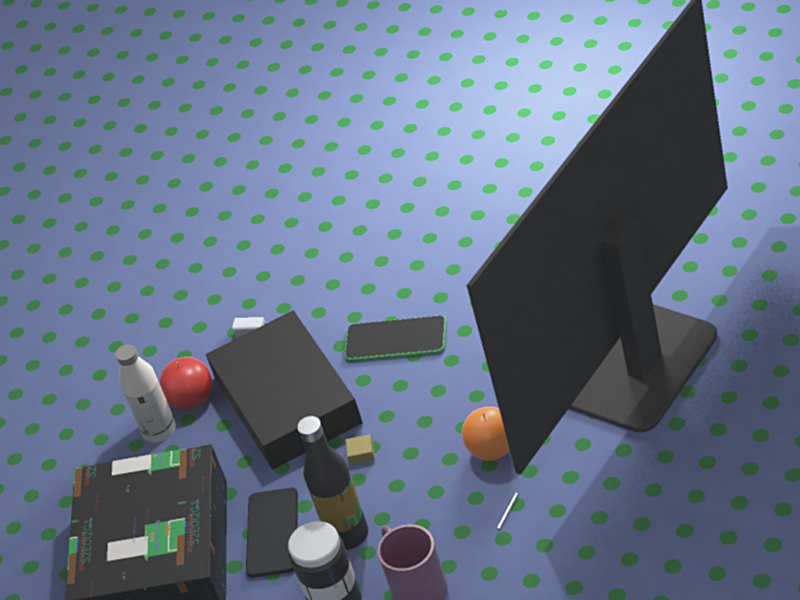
### Point column 426, row 162 vs the phone near column 270, row 531: is the first one nearer the camera?
No.

### The block near column 360, row 449 vs point column 391, row 60: is the first one nearer the camera?
Yes.

### How much farther off is point column 175, row 324 than the bottle near column 331, row 486, in m?
0.47

### What's the distance to the mug near column 411, row 564 from the camera position, in m?
3.00

### How far from the camera would you say point column 230, row 330 is, in m?
3.41

### Range to point column 617, row 336, in m?
3.11

